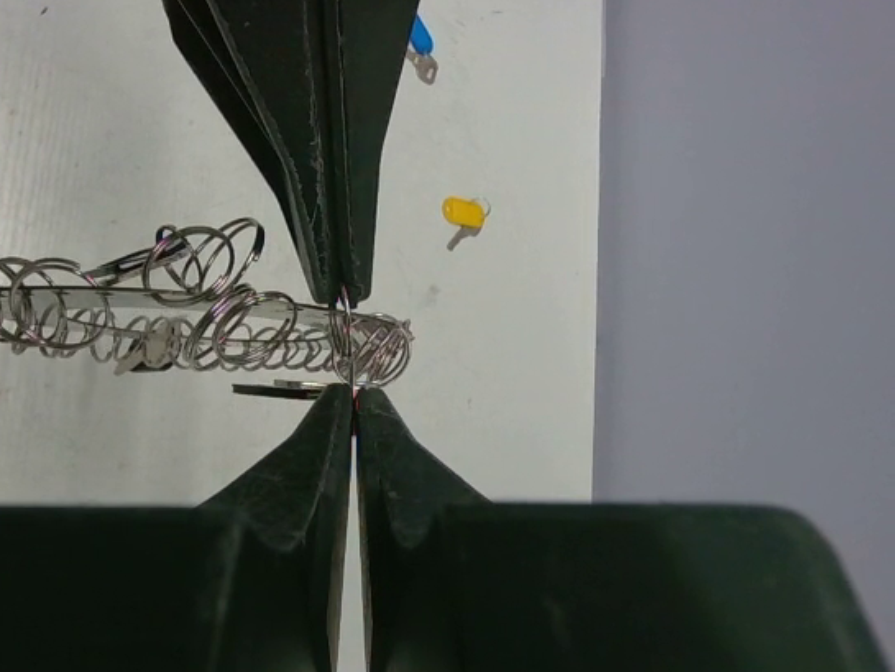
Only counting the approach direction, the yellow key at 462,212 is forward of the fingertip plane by 14.3 in.
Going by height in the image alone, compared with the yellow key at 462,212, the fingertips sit lower.
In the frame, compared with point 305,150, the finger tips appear lower.
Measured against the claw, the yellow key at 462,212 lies right.
